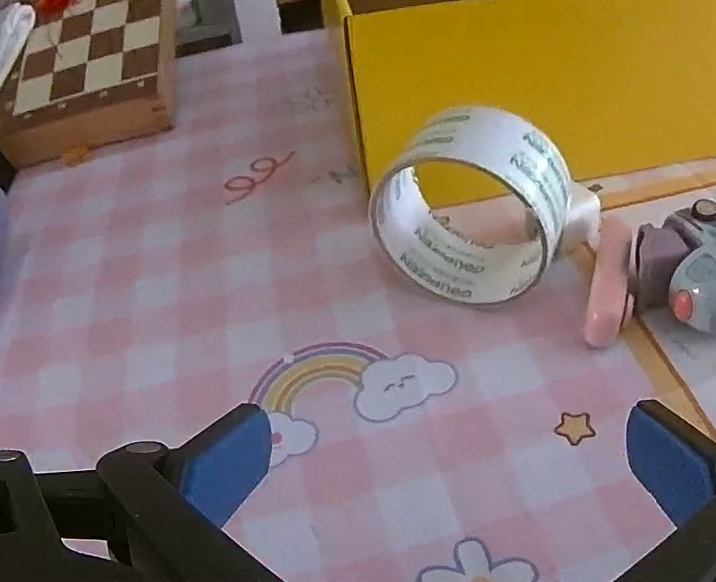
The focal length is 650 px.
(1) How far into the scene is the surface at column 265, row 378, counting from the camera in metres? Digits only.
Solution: 0.284
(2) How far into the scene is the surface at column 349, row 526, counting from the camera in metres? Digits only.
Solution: 0.227
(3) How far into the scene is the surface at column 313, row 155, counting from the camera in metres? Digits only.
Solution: 0.414
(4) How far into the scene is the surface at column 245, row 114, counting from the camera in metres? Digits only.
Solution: 0.472
